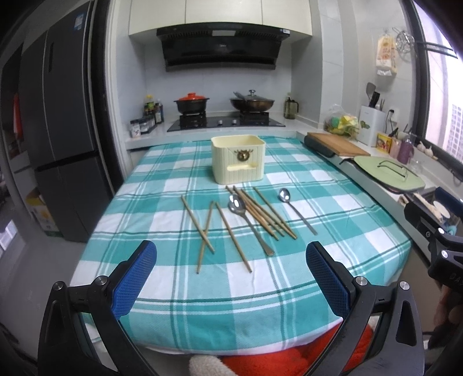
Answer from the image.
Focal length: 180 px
narrower than 7.4 centimeters, the cream utensil holder at (x=238, y=157)? (yes/no)
=> no
Distance of the larger metal spoon at (x=237, y=205) relative to the wooden cutting board at (x=335, y=143), in cm?
=> approx. 62.5 centimeters
From this vantage point, how far off is the cream utensil holder at (x=238, y=157), in cm?
=> approx. 51.5 centimeters
How far is the wooden cutting board at (x=335, y=143) from me, looking through this camera, in cm?
=> approx. 72.8 centimeters
